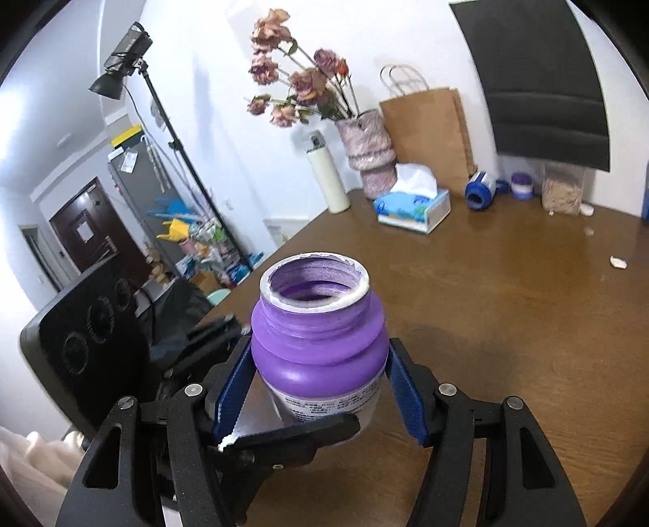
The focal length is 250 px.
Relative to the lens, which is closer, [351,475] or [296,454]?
[296,454]

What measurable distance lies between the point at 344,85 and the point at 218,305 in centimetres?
64.2

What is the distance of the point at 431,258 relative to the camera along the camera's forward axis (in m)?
0.395

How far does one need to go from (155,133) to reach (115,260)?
2.607m

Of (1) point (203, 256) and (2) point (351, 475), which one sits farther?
(1) point (203, 256)

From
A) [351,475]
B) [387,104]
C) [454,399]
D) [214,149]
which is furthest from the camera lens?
[214,149]

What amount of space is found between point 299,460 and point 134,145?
3.001 meters

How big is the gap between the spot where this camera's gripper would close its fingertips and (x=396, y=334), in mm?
210

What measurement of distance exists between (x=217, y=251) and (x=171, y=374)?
1.857 meters

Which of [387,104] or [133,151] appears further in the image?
[133,151]

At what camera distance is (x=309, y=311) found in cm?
8.0

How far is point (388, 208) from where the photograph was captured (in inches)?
19.38

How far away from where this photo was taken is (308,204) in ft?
3.565

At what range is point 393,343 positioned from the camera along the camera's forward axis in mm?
110

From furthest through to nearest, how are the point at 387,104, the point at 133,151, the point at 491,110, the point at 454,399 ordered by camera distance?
the point at 133,151 → the point at 387,104 → the point at 491,110 → the point at 454,399

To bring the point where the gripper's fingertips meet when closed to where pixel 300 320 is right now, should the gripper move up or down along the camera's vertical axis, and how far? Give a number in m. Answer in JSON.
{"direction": "up", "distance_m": 0.022}

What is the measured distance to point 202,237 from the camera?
1783 millimetres

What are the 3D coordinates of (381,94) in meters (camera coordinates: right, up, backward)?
(0.160, 0.483, -0.515)

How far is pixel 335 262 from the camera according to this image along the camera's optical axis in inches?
4.09

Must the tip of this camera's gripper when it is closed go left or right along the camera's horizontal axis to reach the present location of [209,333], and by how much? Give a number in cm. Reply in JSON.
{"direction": "left", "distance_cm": 7.9}

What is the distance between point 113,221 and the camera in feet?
9.118

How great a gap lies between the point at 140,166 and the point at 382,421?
2915 mm

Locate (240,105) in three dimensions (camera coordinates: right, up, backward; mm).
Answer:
(-357, 760, -868)

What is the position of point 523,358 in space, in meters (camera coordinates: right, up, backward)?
(0.231, -0.093, -0.202)

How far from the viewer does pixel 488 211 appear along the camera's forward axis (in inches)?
16.85

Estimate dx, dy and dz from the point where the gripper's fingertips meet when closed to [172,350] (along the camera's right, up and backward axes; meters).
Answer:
(-0.108, -0.016, -0.020)
